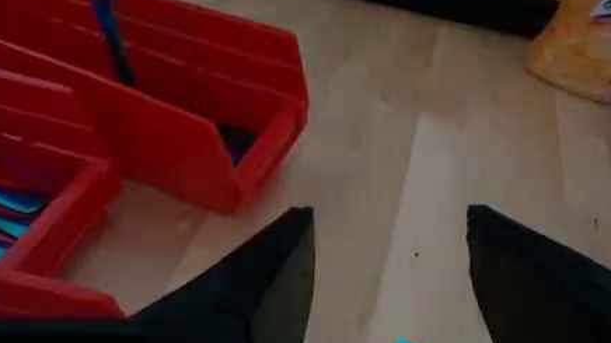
In camera coordinates, the spot at pixel (492, 84) has a depth of 457 millimetres.
The camera depth at the spot at pixel (373, 24) is 524 millimetres.
In this image, the depth of the spot at pixel (280, 32) is roughly 329 millimetres.
The spot at pixel (185, 72) lies at roughly 381 millimetres from the camera.
Seen from the camera, the spot at pixel (551, 115) lies at a depth of 429 millimetres.
